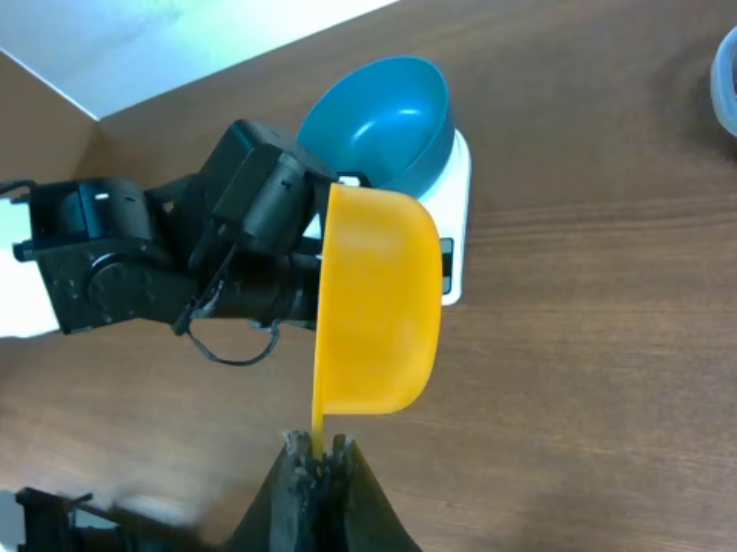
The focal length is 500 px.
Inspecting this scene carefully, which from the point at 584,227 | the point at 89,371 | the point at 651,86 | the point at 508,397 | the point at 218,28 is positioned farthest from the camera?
the point at 218,28

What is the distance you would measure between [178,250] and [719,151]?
42.6cm

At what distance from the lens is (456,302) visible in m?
0.471

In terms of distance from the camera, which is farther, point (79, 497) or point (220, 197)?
point (79, 497)

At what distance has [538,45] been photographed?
56.5cm

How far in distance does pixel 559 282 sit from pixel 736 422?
15.1 centimetres

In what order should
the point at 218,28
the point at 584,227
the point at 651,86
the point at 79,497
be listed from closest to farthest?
the point at 584,227 < the point at 651,86 < the point at 79,497 < the point at 218,28

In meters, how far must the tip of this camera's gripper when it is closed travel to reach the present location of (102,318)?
0.209

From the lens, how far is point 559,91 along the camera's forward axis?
1.718 ft

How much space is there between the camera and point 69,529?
42.6 centimetres

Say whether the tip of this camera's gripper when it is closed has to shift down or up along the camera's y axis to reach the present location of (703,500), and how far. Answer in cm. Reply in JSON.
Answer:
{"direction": "down", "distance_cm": 10.8}

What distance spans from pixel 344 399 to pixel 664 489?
33.4 cm

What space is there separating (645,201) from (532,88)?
0.185m

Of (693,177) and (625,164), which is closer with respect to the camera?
(693,177)

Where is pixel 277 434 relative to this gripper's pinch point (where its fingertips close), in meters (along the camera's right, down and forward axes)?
(-0.085, 0.126, 0.404)

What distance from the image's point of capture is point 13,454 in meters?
0.693

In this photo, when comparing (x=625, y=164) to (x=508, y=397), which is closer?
(x=508, y=397)

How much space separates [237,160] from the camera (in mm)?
274

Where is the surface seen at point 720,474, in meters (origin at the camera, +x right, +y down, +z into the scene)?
(0.223, 0.127, 0.334)

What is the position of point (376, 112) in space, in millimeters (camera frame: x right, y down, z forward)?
(8, -180, 551)

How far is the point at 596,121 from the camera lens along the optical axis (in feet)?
1.602

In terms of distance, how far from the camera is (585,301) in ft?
1.375

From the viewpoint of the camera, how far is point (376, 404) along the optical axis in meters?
0.105

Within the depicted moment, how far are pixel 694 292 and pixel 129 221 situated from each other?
0.392m

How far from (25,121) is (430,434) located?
1.015 m

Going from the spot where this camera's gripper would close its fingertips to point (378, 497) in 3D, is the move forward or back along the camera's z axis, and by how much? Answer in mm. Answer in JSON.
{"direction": "back", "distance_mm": 26}

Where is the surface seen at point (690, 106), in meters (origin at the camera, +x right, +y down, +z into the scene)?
(0.277, -0.147, 0.452)
